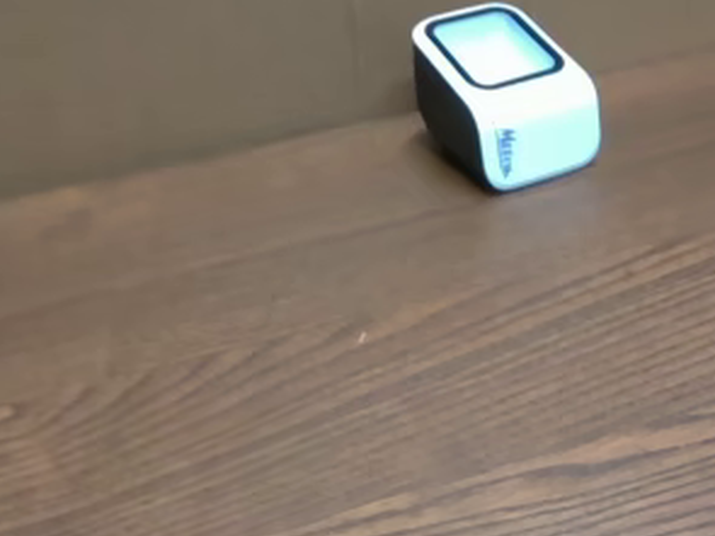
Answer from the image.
Pixel (25, 418) and the scanner seen at (505, 98): which is further from the camera? Tell me briefly. Probably the scanner seen at (505, 98).
Next: depth of pixel (30, 25) minus depth of pixel (23, 328). Answer in a sentence. Pixel (30, 25) is 106 millimeters farther back.
From the scanner seen at (505, 98), how far is pixel (25, 418)? Answer in a sentence. My estimate is 331 millimeters.
In three-dimensional space, how far apart are pixel (704, 146) and pixel (61, 493)? Tell me briefly. Straight line: 449 millimeters.
Please tell me the depth of pixel (704, 146) as seen from the camera. Tell me briefly. Maybe 536 millimeters.
